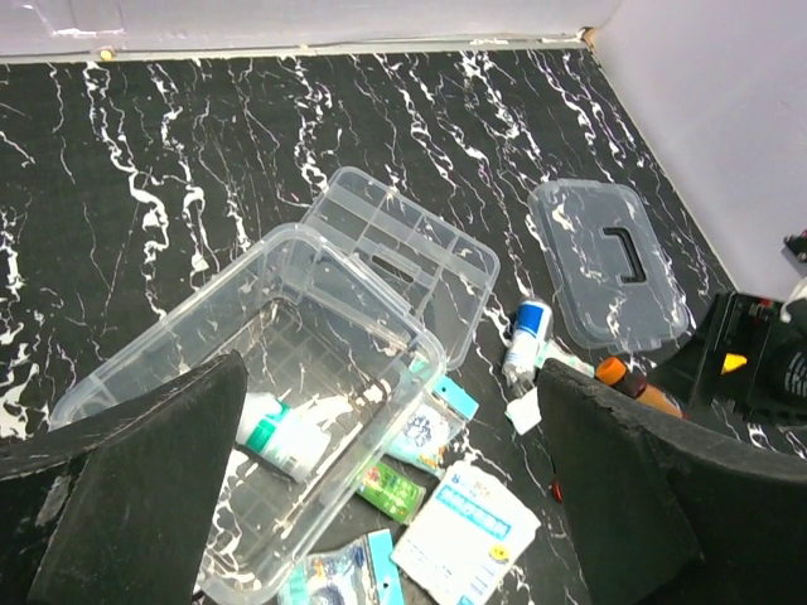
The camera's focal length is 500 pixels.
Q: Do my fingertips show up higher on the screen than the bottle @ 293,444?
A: yes
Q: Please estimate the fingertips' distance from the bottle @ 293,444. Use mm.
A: roughly 264 mm
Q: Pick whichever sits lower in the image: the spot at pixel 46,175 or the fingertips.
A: the fingertips
